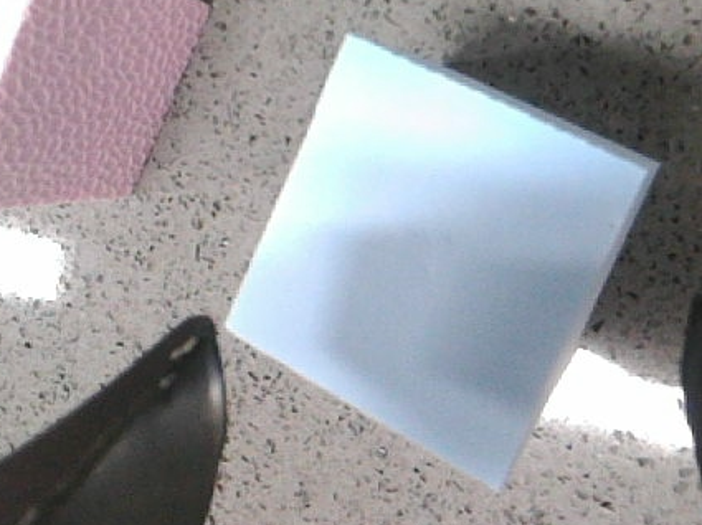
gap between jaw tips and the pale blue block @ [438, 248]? 2.7 centimetres.
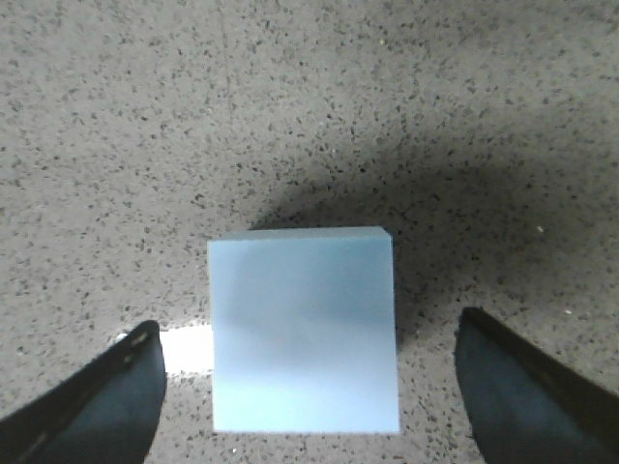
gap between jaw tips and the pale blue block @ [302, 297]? 3.7 centimetres.
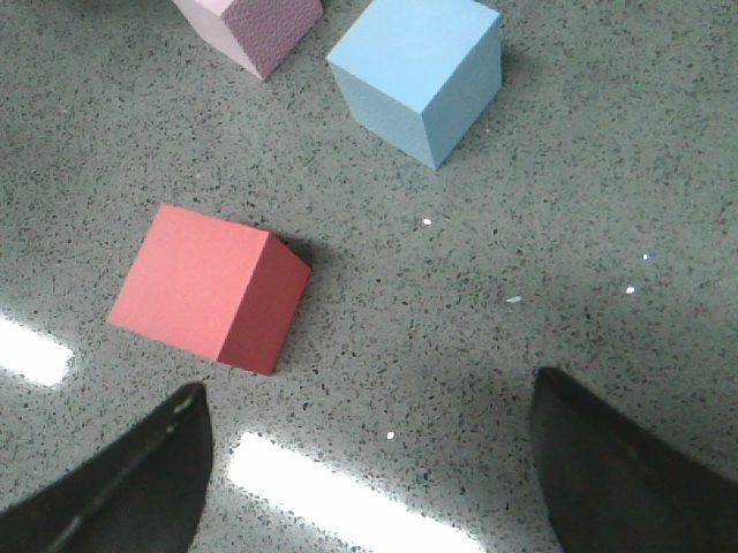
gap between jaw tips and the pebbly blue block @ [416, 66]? 19.2 centimetres.
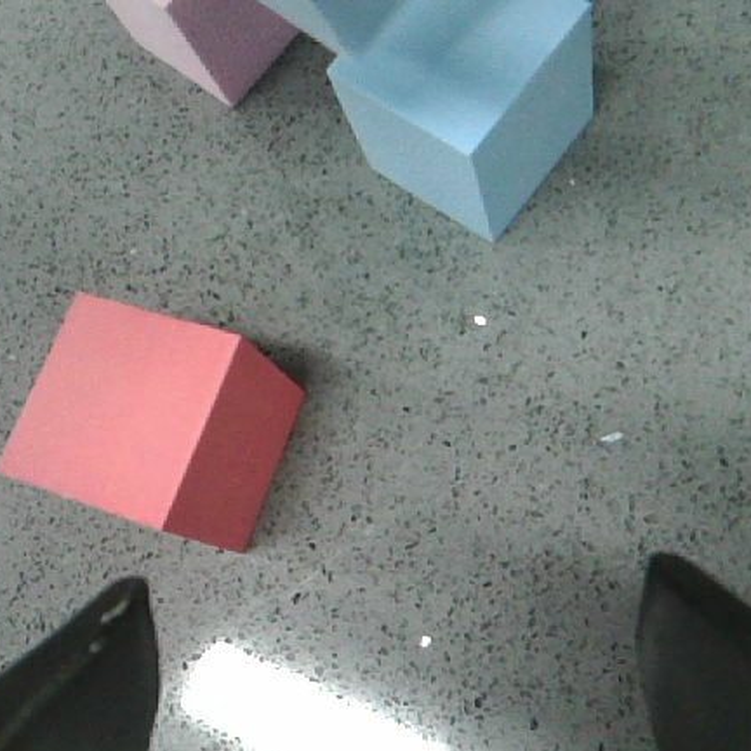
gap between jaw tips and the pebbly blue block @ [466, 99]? 18.8 centimetres.
